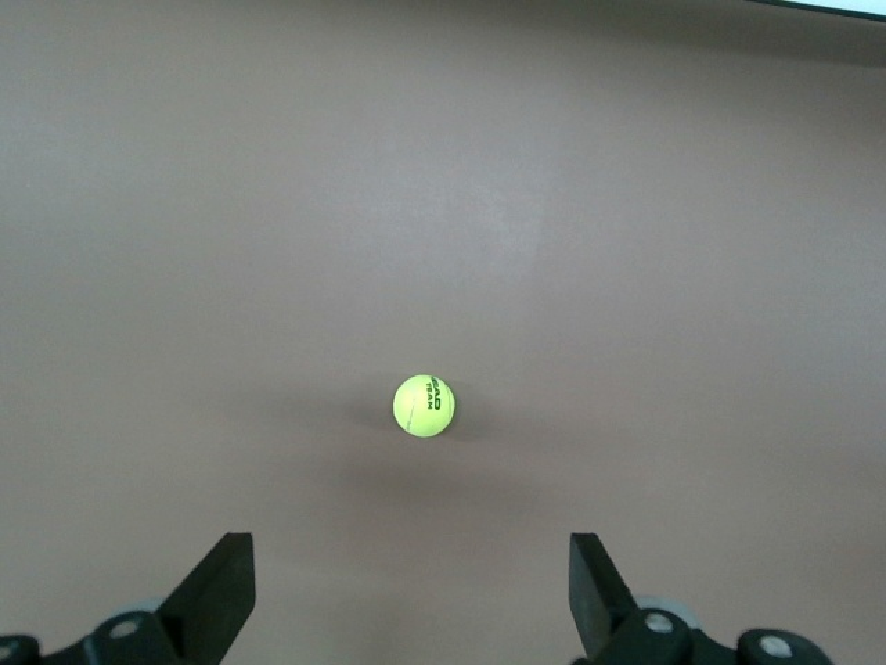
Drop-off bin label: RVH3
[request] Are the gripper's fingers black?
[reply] Yes, they are black.
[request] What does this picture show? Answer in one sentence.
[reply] A yellow-green tennis ball rests on a plain greyish surface, with two black gripper fingers reaching in from the bottom of the view.
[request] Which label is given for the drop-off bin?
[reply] RVH3
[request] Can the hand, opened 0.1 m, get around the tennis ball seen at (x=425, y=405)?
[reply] yes
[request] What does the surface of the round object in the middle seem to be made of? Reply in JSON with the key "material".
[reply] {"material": "felt"}
